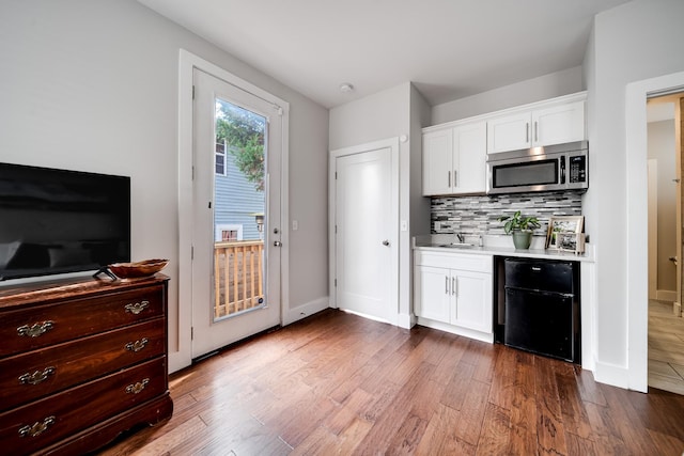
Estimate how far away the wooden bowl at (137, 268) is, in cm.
150.9
